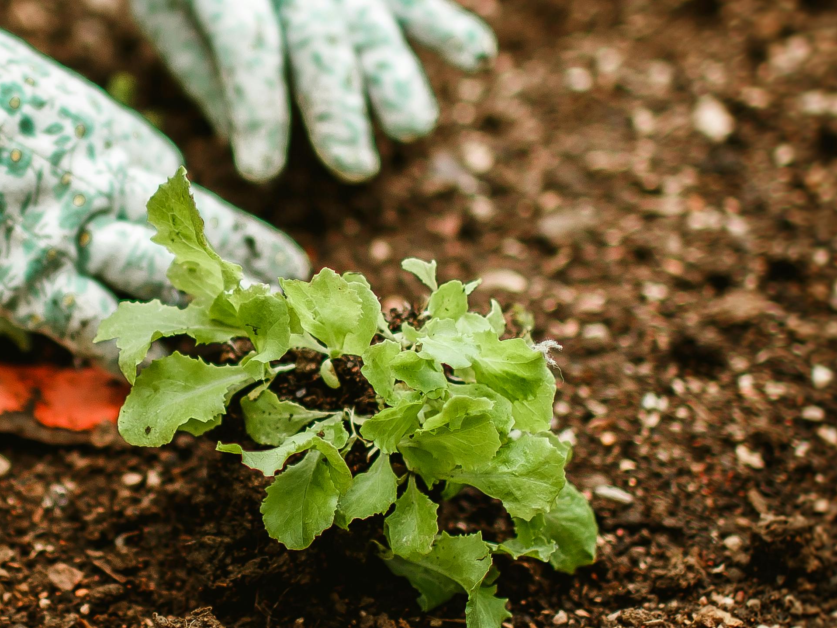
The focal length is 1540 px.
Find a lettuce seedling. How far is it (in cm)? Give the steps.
Pixel: (396, 446)
Endpoints: (124, 303), (592, 547)
Size in the image = √((592 − 124)² + (547 − 303)²) = 528 px
Physical size ≈ 15.6 cm
Depth = focal length × physical size ÷ size in the image = 1540 × 15.6 ÷ 528 = 45.5 cm
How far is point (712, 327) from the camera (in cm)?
55.9
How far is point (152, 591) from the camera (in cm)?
49.2
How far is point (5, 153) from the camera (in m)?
0.526
